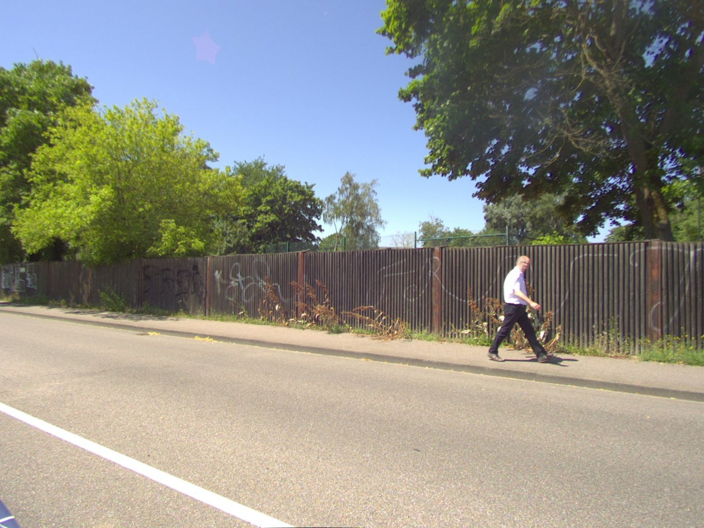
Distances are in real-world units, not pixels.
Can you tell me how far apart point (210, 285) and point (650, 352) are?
11.8 m

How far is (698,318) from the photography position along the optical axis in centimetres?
790

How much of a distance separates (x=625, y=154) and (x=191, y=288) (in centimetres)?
1803

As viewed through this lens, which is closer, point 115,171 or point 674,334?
point 674,334

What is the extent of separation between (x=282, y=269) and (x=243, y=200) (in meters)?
9.75

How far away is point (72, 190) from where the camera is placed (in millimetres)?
15199

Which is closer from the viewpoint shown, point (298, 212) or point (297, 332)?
point (297, 332)

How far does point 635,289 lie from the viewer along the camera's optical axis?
8400mm

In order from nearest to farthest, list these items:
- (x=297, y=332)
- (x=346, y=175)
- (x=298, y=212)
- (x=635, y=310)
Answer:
(x=635, y=310)
(x=297, y=332)
(x=298, y=212)
(x=346, y=175)

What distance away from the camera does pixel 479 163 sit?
16043 millimetres

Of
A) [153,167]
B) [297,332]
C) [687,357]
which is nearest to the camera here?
[687,357]

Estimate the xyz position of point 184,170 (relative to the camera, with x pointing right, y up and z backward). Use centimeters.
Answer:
(-658, 357, -1673)

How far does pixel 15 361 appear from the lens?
289 inches

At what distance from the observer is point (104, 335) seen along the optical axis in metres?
11.4

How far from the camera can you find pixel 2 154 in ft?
61.5

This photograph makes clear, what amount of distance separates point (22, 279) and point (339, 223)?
59638mm

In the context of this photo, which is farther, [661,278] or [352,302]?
[352,302]

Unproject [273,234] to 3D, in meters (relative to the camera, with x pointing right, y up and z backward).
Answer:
(-12.91, 4.72, -71.41)

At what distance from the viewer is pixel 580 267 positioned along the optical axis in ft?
29.0

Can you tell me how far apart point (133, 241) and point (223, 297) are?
4176mm

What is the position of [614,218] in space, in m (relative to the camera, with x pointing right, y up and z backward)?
(11.70, 2.01, -20.66)

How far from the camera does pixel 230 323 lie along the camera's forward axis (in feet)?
43.1

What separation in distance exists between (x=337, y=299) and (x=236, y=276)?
3.91 m
